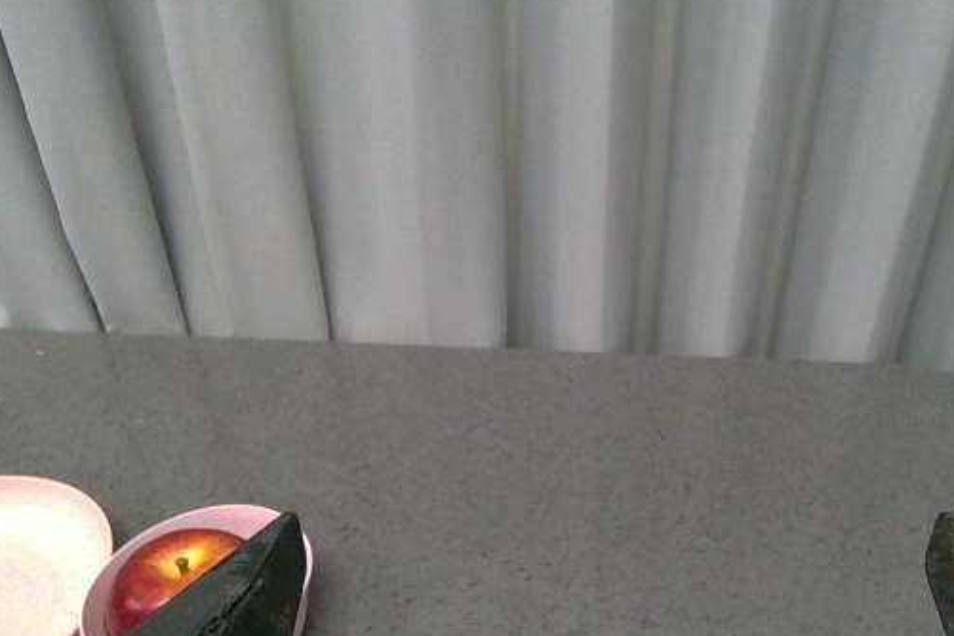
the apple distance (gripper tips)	38.1 cm.
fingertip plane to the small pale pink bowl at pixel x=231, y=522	28.0 cm.
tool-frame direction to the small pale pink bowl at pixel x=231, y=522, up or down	Down.
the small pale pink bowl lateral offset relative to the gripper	20.1 cm left.
